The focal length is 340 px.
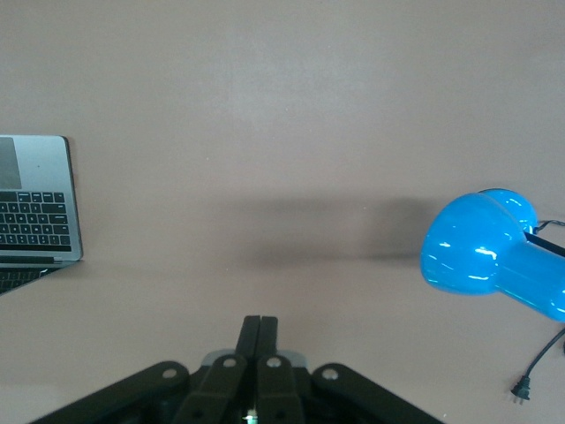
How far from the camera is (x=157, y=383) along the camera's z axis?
103mm

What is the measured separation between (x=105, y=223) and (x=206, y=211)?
0.176 m

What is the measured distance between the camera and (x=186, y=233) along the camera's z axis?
582mm

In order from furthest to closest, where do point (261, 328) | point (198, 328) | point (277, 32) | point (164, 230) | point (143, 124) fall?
point (198, 328) → point (164, 230) → point (143, 124) → point (277, 32) → point (261, 328)

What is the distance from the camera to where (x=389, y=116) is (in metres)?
0.532

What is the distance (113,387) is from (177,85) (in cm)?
50.8

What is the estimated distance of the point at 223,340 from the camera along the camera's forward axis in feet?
2.058

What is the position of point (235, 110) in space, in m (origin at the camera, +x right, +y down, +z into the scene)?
(-0.077, -0.161, 0.535)

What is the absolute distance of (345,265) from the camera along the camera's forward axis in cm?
59.0

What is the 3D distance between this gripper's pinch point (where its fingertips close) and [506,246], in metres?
0.274

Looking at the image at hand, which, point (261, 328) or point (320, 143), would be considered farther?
point (320, 143)

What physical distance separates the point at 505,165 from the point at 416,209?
0.157 meters

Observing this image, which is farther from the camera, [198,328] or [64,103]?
[198,328]

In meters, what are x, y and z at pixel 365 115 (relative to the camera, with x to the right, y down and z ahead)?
(0.125, -0.153, 0.533)

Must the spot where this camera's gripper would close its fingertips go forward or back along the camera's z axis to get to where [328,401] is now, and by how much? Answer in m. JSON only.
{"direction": "back", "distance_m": 0.061}

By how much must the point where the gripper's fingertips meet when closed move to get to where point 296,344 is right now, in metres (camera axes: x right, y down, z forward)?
(0.032, 0.180, 0.462)

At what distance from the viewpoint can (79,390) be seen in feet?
2.165

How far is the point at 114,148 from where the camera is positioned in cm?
55.1

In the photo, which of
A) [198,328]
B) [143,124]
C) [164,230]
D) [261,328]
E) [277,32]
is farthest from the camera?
[198,328]

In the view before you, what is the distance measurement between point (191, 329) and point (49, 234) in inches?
11.58

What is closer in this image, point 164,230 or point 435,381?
point 164,230

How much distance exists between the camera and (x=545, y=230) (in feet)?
1.867

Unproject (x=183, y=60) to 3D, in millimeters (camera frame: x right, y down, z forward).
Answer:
(-155, -234, 520)

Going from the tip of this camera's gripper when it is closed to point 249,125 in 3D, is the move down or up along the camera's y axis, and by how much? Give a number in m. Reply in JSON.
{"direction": "up", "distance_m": 0.198}

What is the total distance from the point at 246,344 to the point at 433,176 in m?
0.505

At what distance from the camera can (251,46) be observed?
0.513 metres

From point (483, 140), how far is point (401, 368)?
1.402 ft
